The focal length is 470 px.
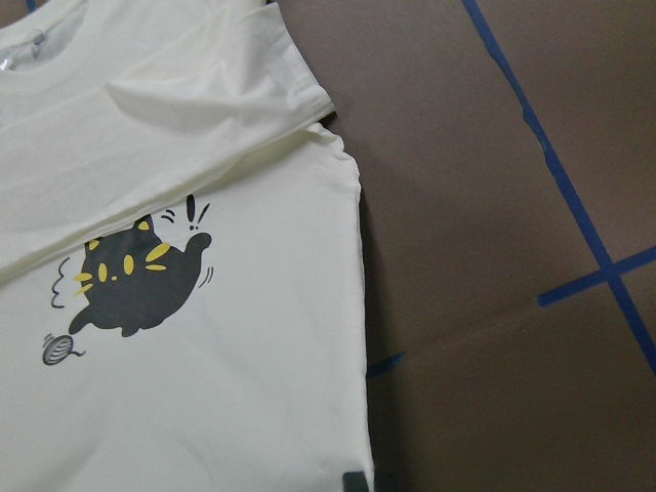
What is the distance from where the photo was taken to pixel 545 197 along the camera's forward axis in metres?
0.385

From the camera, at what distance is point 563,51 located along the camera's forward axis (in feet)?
1.274

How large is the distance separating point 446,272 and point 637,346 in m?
0.154

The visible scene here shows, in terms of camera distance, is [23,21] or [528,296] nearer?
[528,296]

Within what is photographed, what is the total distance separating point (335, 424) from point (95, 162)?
33.3 cm

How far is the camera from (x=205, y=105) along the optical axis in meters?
0.433

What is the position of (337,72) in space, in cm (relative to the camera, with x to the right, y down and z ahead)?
(0.8, -15.6, 43.0)

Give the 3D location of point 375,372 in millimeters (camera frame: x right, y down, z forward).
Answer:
(40, 109, 404)

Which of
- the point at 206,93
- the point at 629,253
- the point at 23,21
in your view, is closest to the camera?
the point at 629,253

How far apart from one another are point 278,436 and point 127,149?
29.7 cm

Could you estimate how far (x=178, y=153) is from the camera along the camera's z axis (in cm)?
43.7

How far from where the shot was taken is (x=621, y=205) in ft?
1.223

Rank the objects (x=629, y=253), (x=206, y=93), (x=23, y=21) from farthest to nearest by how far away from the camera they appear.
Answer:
1. (x=23, y=21)
2. (x=206, y=93)
3. (x=629, y=253)

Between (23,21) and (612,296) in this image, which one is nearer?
(612,296)

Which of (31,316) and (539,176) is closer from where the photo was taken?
(539,176)

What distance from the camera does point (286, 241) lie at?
405 mm

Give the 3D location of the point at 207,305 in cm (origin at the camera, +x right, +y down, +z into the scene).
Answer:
(-10.4, 5.2, 40.3)

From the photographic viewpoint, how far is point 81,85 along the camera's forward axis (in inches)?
18.78

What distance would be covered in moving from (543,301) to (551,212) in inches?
2.85

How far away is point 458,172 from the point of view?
1.315ft

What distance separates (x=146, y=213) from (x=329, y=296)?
19.7 cm

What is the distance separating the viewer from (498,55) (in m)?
0.400

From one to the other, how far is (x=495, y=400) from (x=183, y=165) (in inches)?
13.34
